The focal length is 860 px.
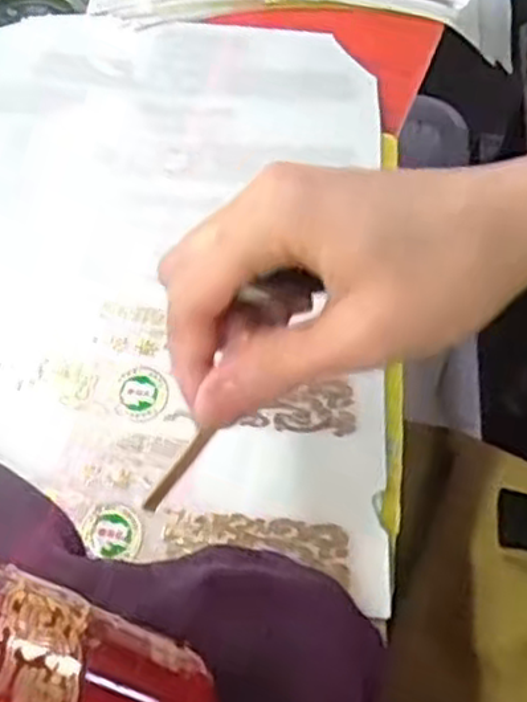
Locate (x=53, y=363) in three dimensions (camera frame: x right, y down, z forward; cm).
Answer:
(-9.7, 0.6, 39.5)

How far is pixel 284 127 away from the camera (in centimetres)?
46.5

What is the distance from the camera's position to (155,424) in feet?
1.261

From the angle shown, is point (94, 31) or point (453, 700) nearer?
point (453, 700)

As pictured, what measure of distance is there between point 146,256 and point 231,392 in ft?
0.519

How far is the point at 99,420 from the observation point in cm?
38.5

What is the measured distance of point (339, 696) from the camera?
0.316m

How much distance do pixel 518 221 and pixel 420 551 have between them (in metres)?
0.242

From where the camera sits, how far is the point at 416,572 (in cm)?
47.0

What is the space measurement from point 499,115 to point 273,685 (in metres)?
1.096

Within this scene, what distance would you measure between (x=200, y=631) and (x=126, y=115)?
0.281 m

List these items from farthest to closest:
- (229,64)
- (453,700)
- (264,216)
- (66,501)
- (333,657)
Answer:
(229,64) > (453,700) > (66,501) > (333,657) > (264,216)

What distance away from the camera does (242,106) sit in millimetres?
470

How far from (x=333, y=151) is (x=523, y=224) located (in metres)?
0.197

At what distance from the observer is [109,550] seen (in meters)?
0.362

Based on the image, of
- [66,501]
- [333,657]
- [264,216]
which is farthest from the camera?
[66,501]

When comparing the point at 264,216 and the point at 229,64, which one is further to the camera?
the point at 229,64

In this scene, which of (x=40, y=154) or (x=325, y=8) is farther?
(x=325, y=8)

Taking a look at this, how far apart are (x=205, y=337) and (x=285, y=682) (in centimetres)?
11.6

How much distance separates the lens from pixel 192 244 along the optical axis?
0.299 metres

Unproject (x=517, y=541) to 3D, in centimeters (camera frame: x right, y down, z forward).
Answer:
(11.8, 8.6, 44.8)

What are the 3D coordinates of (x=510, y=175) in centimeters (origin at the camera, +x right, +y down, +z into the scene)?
(8.0, -5.8, 28.7)

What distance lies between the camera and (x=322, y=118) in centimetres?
47.4
